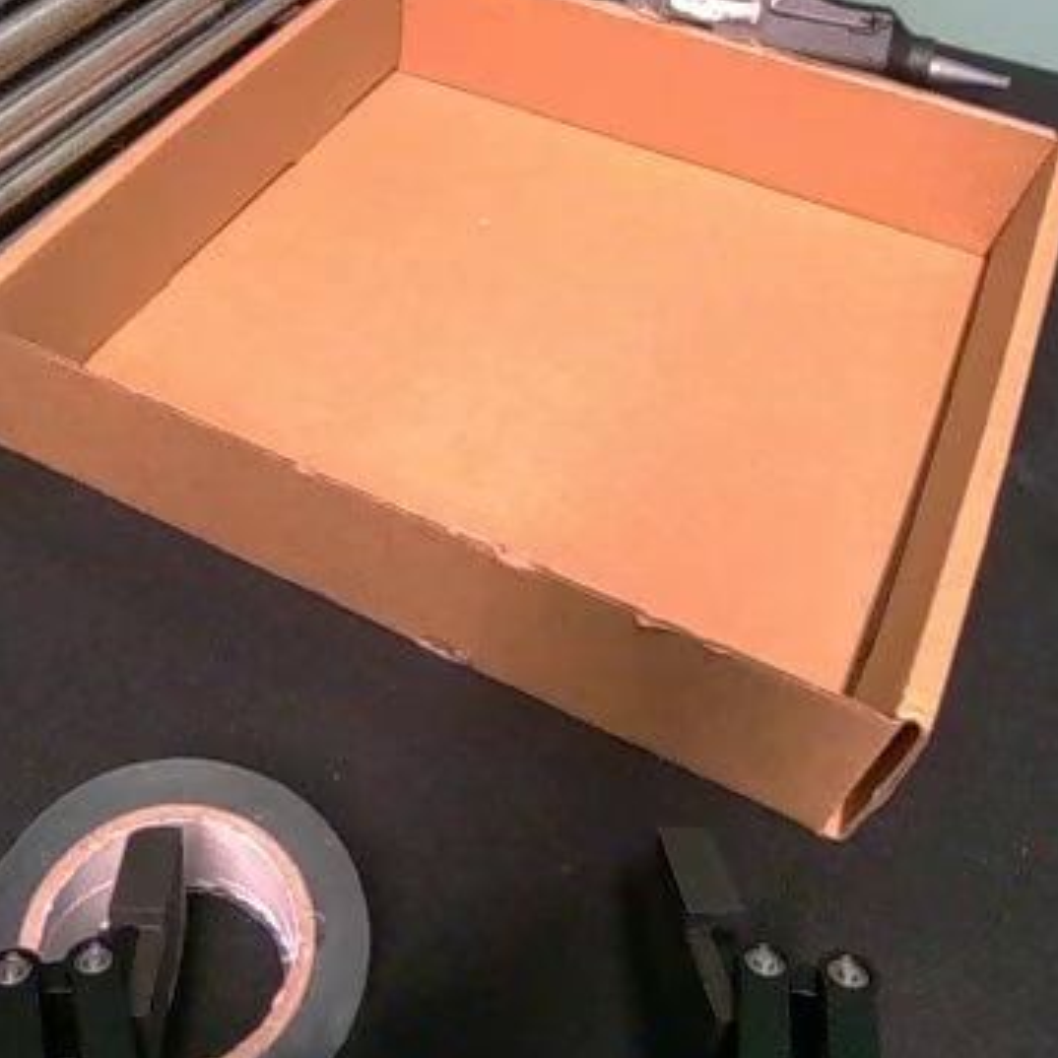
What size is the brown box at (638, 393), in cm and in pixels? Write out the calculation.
Actual size ≈ 20.1 cm
Endpoints: (43, 218), (993, 498)
Apparent size = √((993 - 43)² + (498 - 218)²) = 990 px
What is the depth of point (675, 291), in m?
0.308
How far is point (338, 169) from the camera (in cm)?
34.0
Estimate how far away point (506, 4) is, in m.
0.345
